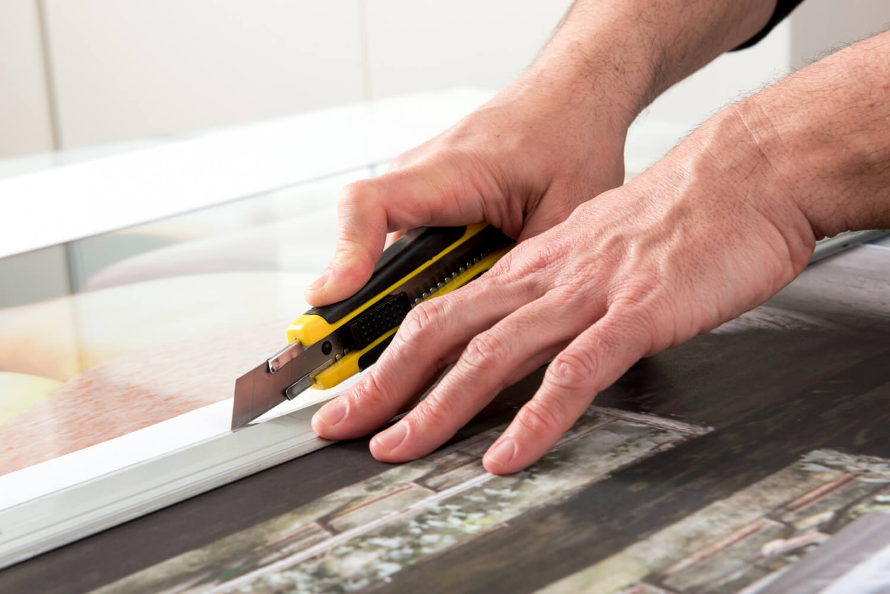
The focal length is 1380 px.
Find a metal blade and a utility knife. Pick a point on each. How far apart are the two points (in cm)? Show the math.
Metal blade: pixel (279, 378), depth ≈ 48.7 cm
Utility knife: pixel (368, 314), depth ≈ 51.2 cm
Gap in the image plane ≈ 3.7 cm
Depth gap = 51.2 − 48.7 = 2.5 cm
Total distance = √(gap in the image plane² + depth gap²) = √(3.7² + 2.5²) = 4.5 cm
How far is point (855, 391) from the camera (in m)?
0.475
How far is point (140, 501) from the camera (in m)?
0.442
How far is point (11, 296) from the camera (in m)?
0.645
